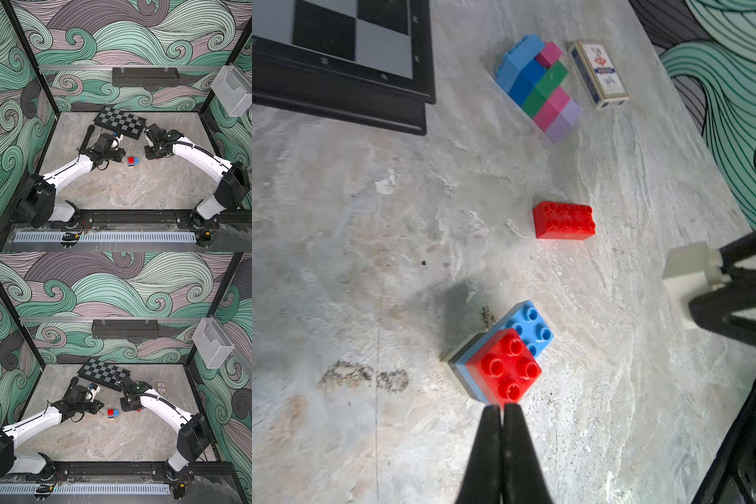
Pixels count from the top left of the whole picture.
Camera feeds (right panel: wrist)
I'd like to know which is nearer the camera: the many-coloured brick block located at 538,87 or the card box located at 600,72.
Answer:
The many-coloured brick block.
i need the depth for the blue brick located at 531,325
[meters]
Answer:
Around 0.200 meters.
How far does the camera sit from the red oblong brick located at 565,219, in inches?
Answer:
Around 11.2 inches.
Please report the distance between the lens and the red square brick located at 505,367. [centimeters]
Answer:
Around 17.0 centimeters.
